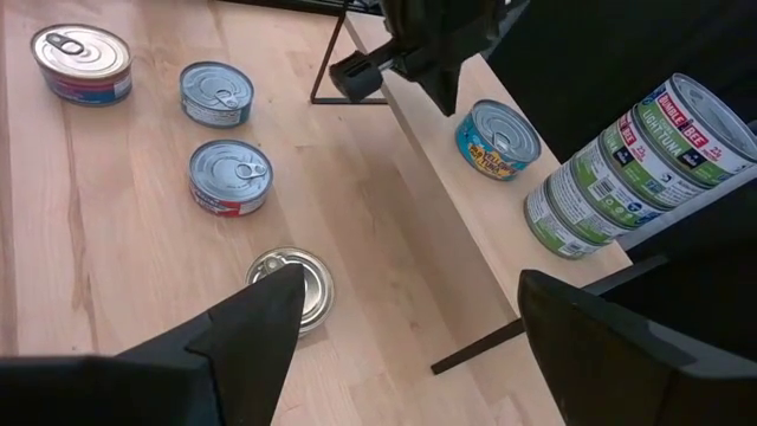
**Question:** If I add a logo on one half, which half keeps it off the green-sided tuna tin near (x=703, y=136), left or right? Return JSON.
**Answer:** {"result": "left"}

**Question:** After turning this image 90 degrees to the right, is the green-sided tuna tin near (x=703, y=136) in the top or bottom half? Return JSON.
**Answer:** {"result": "bottom"}

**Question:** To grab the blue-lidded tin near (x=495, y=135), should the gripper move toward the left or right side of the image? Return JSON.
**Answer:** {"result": "right"}

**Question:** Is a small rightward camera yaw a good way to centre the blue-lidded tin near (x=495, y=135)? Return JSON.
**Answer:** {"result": "yes"}

